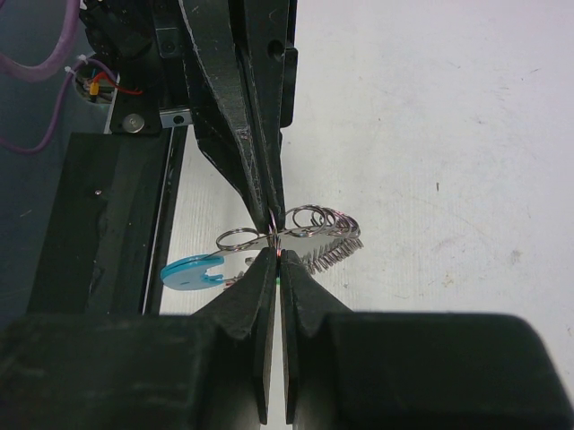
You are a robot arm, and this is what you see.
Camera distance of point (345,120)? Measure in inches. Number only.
19.7
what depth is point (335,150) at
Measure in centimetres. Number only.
48.6
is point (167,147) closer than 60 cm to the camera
yep
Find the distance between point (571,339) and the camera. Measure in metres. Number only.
0.416
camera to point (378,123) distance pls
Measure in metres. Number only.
0.499
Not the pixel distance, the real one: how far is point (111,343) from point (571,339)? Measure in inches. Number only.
21.4
